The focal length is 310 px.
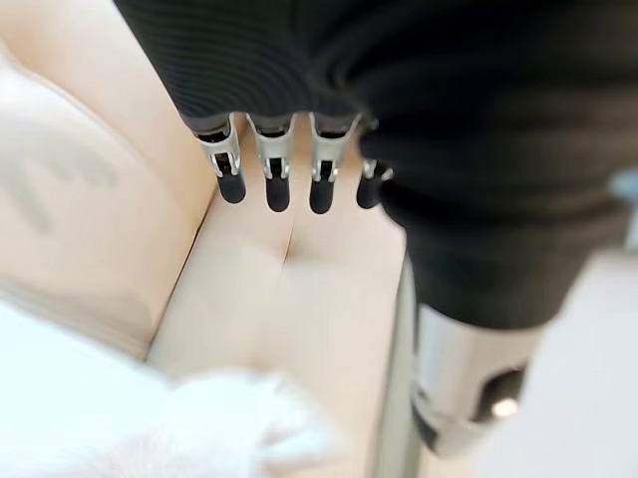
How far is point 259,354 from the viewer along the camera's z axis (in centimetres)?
44.7

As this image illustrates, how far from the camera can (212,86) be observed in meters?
0.076

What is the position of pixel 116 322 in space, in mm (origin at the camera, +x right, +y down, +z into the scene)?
(-290, 90, 431)

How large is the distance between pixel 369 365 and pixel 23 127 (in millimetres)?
504

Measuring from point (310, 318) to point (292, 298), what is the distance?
0.042 m

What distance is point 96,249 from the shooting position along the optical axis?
38.8 cm

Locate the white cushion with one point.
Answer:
(121, 417)

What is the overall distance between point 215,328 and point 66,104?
0.320m

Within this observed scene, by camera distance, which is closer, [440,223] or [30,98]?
[440,223]

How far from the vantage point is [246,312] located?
0.468m

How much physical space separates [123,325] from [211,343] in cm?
12.4

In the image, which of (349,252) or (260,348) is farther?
(349,252)

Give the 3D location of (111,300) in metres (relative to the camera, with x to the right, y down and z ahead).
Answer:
(-0.289, 0.058, 0.420)

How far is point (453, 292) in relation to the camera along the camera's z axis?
6.7cm

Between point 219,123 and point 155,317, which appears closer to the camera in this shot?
point 219,123

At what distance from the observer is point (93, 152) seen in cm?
36.9

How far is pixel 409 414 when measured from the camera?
0.436 m

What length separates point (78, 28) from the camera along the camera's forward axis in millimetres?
338
